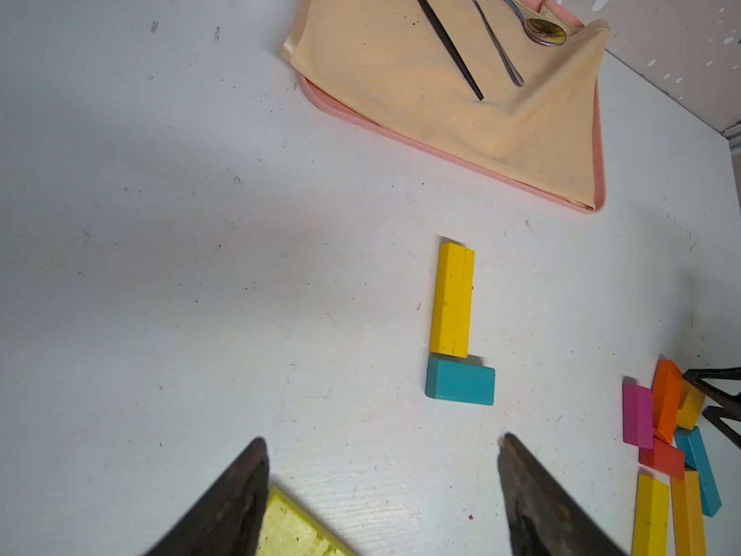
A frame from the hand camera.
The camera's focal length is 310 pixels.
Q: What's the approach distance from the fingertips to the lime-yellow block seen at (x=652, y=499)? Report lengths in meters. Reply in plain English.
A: The lime-yellow block seen at (x=652, y=499) lies ahead of the gripper tips, along the gripper axis, by 0.127 meters.
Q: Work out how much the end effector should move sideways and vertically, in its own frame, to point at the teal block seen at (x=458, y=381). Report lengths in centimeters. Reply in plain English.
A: To center the teal block seen at (x=458, y=381) on the tool axis, the gripper moves 6.3 centimeters to the right and 10.0 centimeters down.
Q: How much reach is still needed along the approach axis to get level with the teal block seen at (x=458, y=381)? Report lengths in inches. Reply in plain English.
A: In the pointing direction, the distance still to close between the jaws and the teal block seen at (x=458, y=381) is 5.0 inches.
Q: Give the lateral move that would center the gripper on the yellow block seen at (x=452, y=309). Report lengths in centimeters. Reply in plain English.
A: The lateral shift required before the jaws line up with the yellow block seen at (x=452, y=309) is 6.1 centimeters to the right.
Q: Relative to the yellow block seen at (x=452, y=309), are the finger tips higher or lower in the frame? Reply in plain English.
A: In the frame, the finger tips appear lower than the yellow block seen at (x=452, y=309).
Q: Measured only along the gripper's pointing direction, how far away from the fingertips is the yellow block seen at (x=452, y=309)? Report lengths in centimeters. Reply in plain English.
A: Only counting the approach direction, the yellow block seen at (x=452, y=309) is forward of the fingertip plane by 16.0 centimeters.
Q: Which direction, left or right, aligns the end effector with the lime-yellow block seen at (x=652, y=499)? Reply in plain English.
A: The lime-yellow block seen at (x=652, y=499) is positioned to the gripper's right.
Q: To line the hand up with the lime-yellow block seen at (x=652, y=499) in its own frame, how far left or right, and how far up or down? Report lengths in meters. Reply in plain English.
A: The sideways and vertical offset from the gripper's axis to the lime-yellow block seen at (x=652, y=499) is 0.285 meters to the right and 0.257 meters down.
